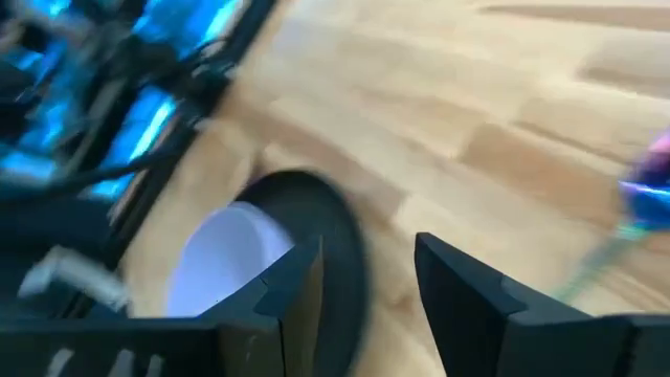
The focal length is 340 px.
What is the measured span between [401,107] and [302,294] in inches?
11.57

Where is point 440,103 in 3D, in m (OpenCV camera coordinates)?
(0.091, -0.079, 0.311)

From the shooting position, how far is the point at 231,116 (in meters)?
0.56

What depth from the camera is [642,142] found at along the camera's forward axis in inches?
8.20

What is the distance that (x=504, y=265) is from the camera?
23.2cm

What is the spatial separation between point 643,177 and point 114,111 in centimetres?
107.7

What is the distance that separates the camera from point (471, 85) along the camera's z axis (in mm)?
297

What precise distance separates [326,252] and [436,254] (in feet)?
0.79

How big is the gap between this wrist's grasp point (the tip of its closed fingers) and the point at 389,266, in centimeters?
18.4

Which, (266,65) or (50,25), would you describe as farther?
(266,65)

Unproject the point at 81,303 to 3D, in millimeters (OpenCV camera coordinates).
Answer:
(-513, 225, 661)

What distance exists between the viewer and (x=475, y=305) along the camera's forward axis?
68 millimetres

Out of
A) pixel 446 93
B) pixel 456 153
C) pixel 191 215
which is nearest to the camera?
pixel 456 153

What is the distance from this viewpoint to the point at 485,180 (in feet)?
0.85

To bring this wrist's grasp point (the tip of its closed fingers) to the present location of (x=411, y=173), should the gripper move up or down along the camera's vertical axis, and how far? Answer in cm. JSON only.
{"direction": "up", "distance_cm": 3.2}

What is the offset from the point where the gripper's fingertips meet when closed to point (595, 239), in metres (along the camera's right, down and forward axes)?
(0.145, 0.012, 0.097)

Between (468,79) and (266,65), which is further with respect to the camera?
(266,65)

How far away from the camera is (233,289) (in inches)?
13.97

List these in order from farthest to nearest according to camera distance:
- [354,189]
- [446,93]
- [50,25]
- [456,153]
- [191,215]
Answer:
[191,215] → [50,25] → [354,189] → [446,93] → [456,153]

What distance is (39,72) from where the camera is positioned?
32.4cm

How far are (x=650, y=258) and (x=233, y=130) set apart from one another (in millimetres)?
508

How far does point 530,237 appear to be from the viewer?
228mm

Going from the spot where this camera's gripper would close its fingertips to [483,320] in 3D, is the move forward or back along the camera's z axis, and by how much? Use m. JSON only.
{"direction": "back", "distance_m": 0.044}

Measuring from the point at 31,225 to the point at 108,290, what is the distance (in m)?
0.16

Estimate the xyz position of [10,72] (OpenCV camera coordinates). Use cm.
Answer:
(-30.6, -10.7, 31.1)

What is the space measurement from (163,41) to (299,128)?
0.31m
